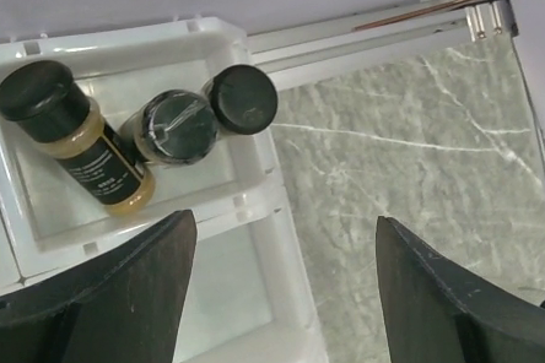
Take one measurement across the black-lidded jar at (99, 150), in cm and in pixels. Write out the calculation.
Actual size ≈ 11.0 cm
Endpoints: (13, 72), (151, 197)
Size in pixels = √((151 − 13)² + (197 − 72)²) = 186 px
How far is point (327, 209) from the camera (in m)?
0.42
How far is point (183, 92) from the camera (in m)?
0.26
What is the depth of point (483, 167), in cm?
51.8
